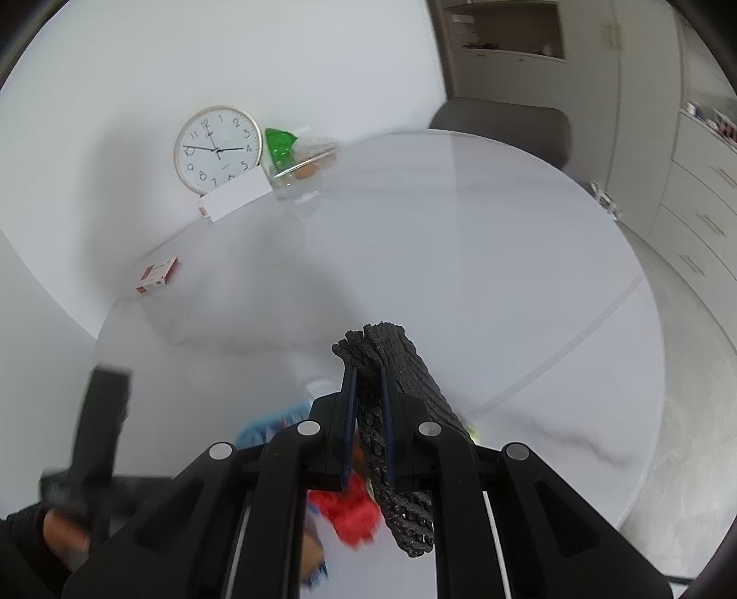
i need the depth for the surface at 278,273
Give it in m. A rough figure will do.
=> Approx. 0.46 metres.
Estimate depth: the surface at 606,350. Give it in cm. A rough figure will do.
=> Approx. 24 centimetres.
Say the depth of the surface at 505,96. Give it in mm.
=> Approx. 1560 millimetres.
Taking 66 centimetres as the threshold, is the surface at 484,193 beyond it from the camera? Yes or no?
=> No.
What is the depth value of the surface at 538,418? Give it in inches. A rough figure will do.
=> Approx. 9 inches.
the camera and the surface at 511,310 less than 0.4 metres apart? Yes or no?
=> Yes.
